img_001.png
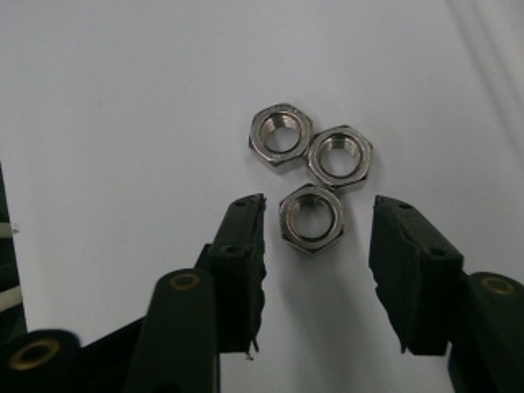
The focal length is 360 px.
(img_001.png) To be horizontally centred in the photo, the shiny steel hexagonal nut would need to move left.
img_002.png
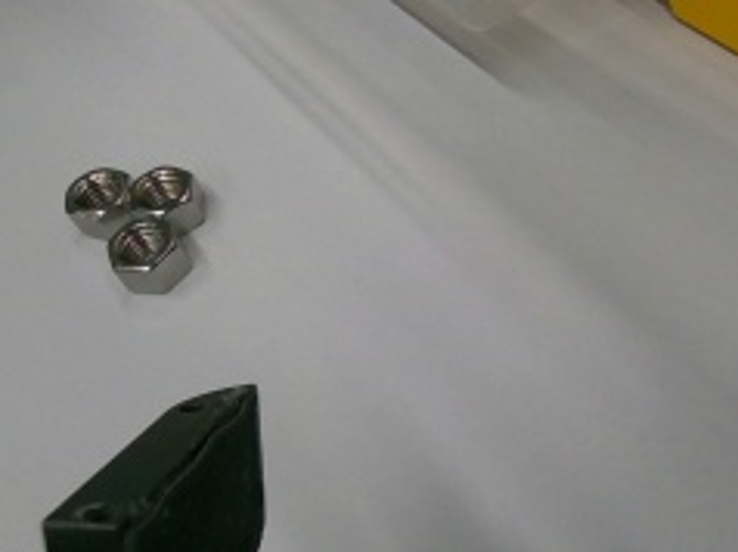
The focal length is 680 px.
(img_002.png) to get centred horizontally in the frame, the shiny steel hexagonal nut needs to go right.
